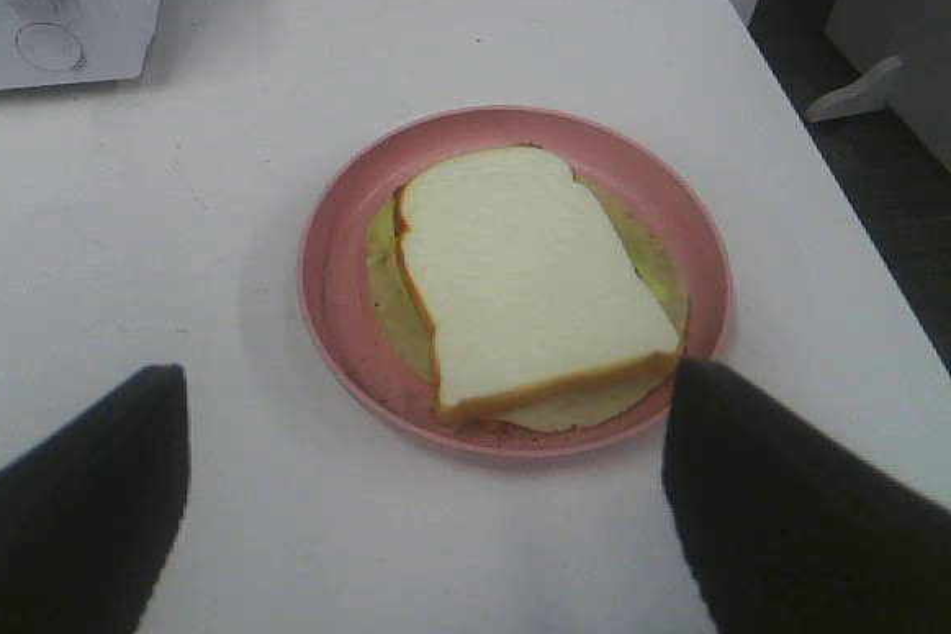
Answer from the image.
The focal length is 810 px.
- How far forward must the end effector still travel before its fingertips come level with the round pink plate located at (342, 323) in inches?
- About 10.1 in along the axis.
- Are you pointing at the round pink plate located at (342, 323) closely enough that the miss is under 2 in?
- no
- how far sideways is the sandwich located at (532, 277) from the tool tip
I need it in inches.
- Something like 2.1 in right.
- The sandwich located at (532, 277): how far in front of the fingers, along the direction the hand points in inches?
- Approximately 9.2 in.
